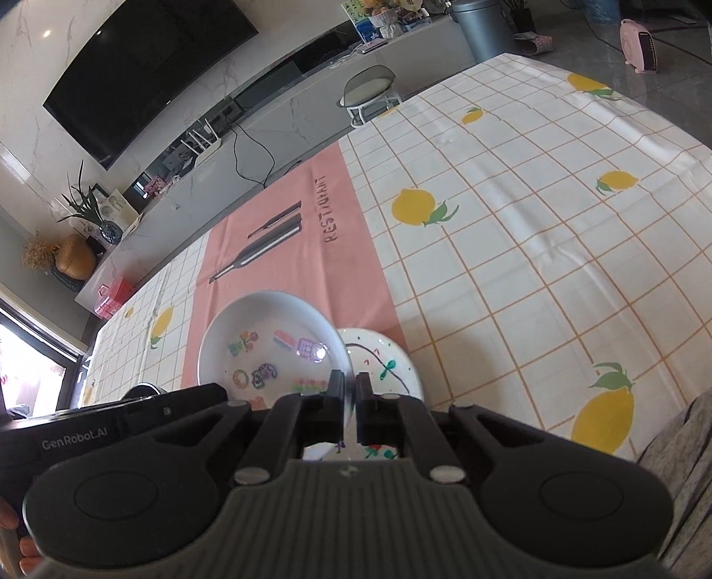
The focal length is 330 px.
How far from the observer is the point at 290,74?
1528 millimetres

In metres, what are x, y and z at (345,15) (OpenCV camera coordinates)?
(-0.029, -1.517, 1.294)

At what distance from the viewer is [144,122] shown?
141.2 cm

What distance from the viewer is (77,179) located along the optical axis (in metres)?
1.530

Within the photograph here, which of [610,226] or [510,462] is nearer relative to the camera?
[510,462]

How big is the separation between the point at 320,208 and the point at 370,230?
0.354 ft

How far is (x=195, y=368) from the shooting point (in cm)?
38.8

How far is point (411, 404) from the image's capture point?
9.2 centimetres

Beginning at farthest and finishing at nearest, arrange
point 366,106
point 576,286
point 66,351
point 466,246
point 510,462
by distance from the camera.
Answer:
1. point 66,351
2. point 366,106
3. point 466,246
4. point 576,286
5. point 510,462

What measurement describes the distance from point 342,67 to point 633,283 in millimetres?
1617

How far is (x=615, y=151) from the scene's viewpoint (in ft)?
0.789

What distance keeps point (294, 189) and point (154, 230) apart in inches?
66.18

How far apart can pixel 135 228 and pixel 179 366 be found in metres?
1.774

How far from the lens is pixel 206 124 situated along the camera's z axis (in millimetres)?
1575

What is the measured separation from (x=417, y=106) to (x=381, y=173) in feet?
0.616

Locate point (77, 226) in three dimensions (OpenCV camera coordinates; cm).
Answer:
(-200.3, -53.8, 178.9)

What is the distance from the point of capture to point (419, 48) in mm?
1277

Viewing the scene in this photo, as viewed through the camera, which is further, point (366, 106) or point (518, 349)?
point (366, 106)

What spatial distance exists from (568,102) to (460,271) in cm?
30.7

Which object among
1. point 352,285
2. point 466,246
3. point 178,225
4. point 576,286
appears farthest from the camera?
point 178,225

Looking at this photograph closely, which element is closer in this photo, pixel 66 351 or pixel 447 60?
pixel 447 60

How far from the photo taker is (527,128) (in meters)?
0.322

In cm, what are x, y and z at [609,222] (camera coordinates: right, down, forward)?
(21.8, -6.6, 21.4)
